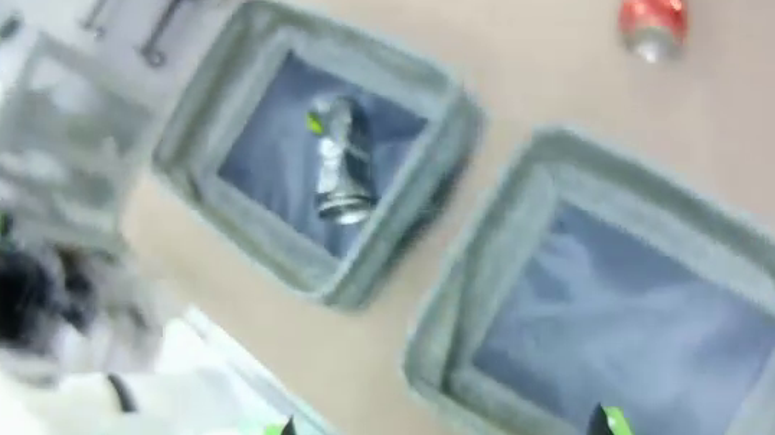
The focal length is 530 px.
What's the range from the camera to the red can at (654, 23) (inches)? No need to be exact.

Maybe 14 inches.

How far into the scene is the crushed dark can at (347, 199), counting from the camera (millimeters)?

The camera is 448 millimeters from the crushed dark can at (347, 199).

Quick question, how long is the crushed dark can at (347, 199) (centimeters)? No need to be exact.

About 12 centimeters.

